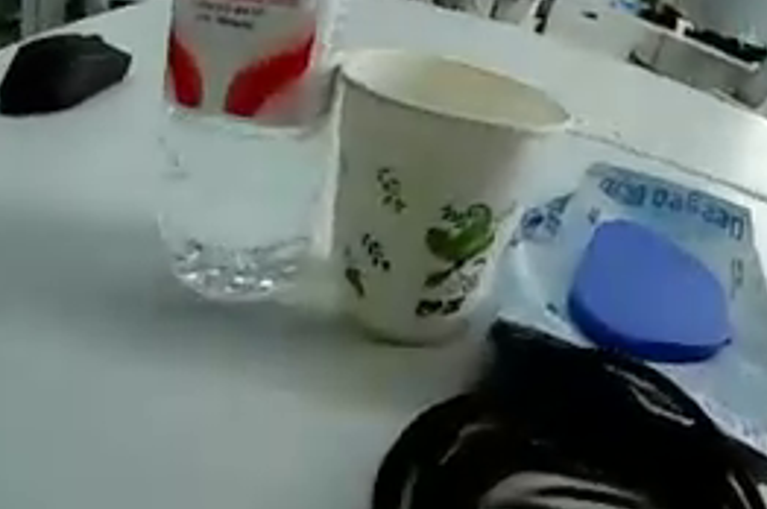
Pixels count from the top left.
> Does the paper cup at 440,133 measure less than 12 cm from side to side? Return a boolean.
true
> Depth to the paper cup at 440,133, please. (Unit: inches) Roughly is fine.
6 in
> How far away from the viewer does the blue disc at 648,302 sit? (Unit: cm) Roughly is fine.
25 cm
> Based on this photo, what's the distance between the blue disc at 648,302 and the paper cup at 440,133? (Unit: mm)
133 mm
